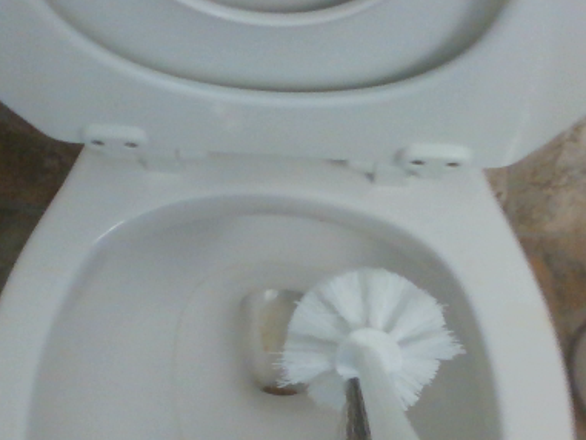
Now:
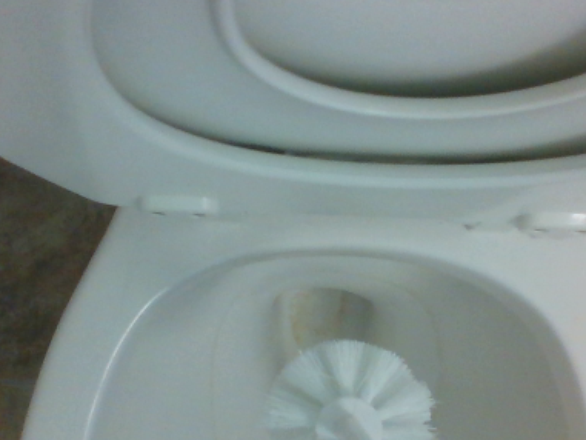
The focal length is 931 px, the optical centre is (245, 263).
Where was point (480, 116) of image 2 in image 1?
[335, 20]
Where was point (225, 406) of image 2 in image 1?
[184, 386]
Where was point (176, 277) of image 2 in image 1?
[123, 217]
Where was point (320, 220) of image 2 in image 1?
[248, 172]
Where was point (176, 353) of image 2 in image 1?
[135, 318]
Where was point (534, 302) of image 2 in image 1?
[434, 250]
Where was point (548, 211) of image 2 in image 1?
[426, 147]
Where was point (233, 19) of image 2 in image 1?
out of view
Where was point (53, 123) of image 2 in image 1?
[3, 24]
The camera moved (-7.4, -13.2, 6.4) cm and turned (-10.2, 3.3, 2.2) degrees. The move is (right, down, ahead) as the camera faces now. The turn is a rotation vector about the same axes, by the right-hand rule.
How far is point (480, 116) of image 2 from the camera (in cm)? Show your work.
Match in image 1: (335, 20)
Lens distortion: small
With the camera's turn undone = (335, 20) rotated by (10.2, -3.3, -2.2) degrees = (272, -169)
Disparity in y = -169 − 116 = -285 px
Pixels from centre = -169 − 263 = -432 px
Depth = (focal length × move down − pixels from centre × move ahead) / disparity = (931 × (-13.2) − (-432) × 6.4) / (-285) = (-12289.2 − (-2764.8)) / (-285) = -9524.4 / (-285) = 33.4 cm
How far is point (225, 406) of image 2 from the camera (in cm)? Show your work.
Match in image 1: (184, 386)
Lens distortion: small
With the camera's turn undone = (184, 386) rotated by (10.2, -3.3, -2.2) degrees = (132, 223)
Disparity in y = 223 − 406 = -183 px
Pixels from centre = 223 − 263 = -40 px
Depth = (focal length × move down − pixels from centre × move ahead) / disparity = (931 × (-13.2) − (-40) × 6.4) / (-183) = (-12289.2 − (-256)) / (-183) = -12033.2 / (-183) = 65.8 cm
